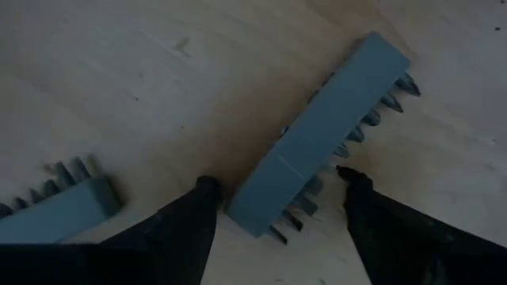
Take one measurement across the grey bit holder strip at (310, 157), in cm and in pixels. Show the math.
Real size ≈ 8.1 cm
Endpoints: (246, 230), (402, 55)
Size in pixels = √((402 - 246)² + (230 - 55)²) = 234 px
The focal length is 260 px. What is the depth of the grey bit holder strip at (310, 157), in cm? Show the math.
Depth = focal length · real size / size in pixels = 260 · 8.1 / 234 = 9.0 cm
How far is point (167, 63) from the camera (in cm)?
9.2
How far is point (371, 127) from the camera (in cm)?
9.2
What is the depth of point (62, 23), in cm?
9.1
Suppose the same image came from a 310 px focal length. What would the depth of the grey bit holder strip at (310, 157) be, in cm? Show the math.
Depth = focal length · real size / size in pixels = 310 · 8.1 / 234 = 10.7 cm
